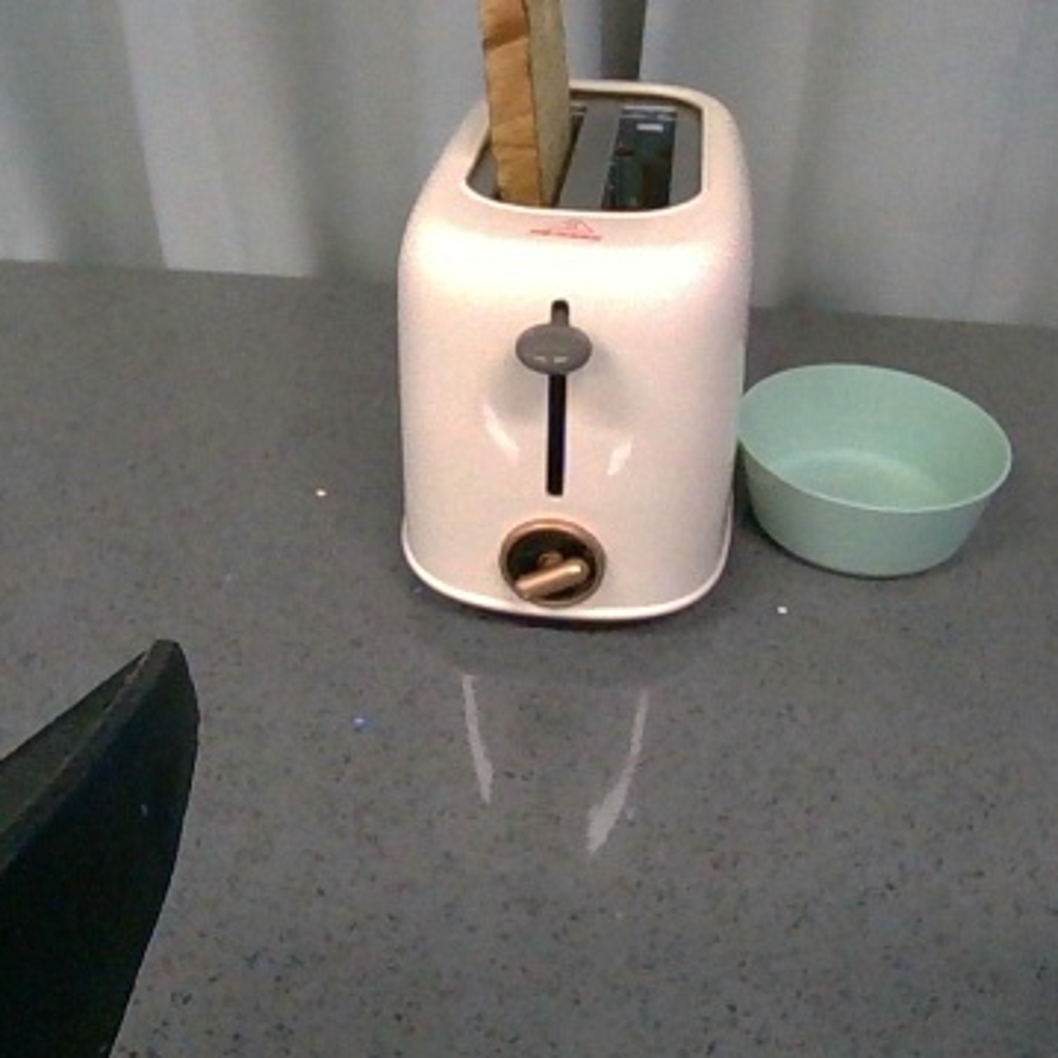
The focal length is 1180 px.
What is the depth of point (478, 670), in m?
0.45
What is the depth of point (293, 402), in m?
0.63
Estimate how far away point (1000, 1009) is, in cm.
33.4
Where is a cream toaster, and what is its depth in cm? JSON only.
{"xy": [570, 331], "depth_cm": 37.6}
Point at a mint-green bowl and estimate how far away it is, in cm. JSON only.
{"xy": [873, 464], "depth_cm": 56.6}
